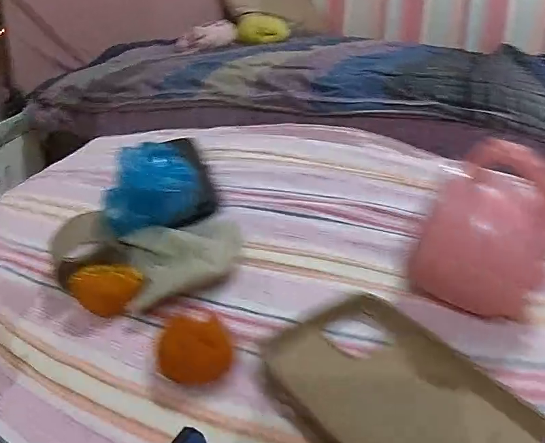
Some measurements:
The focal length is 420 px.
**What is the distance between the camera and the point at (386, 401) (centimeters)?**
15.9 cm

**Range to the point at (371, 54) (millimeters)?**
1243 mm

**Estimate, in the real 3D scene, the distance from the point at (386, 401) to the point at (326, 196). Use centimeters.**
19.2 cm

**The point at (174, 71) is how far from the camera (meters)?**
1.177 m

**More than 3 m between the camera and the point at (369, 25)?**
no

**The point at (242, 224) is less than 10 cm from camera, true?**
no

